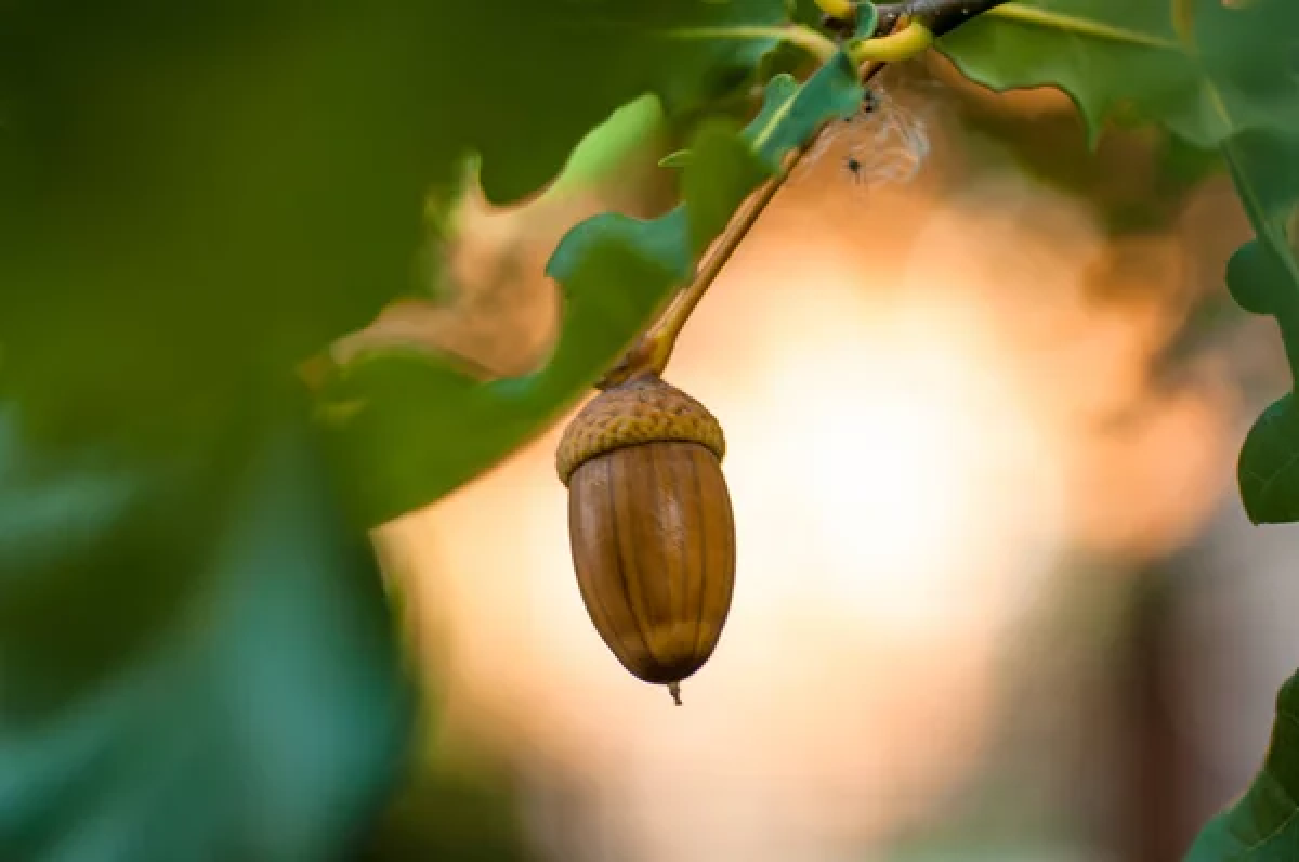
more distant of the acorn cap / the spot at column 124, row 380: The acorn cap.
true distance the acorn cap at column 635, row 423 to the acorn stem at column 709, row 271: 31 mm.
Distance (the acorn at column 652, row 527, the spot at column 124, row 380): 71 mm.
